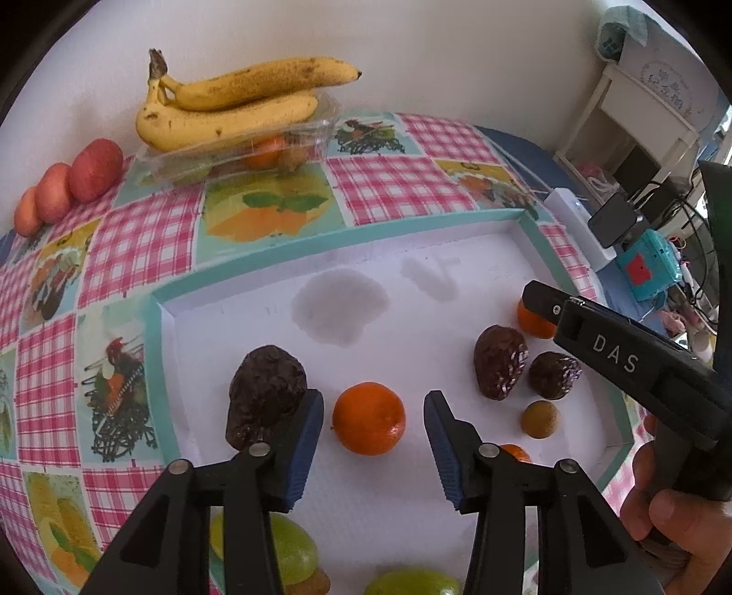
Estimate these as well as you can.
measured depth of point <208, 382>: 141 mm
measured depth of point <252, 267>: 155 mm
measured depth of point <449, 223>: 195 mm
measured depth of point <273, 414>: 121 mm
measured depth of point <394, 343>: 172 mm
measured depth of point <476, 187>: 267 mm
